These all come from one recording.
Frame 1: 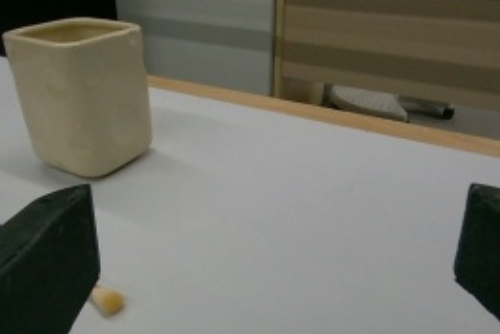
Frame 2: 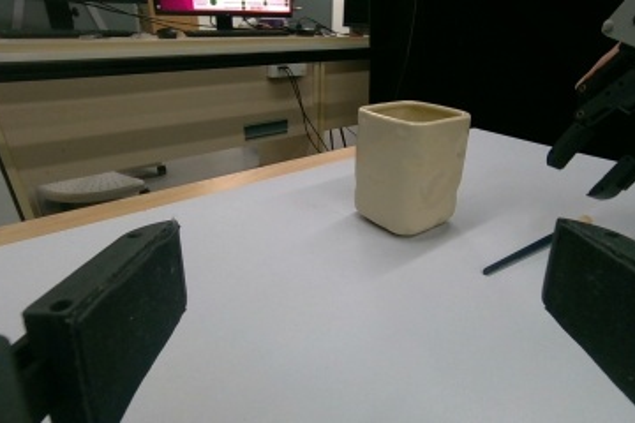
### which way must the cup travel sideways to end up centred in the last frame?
left

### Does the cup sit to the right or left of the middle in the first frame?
left

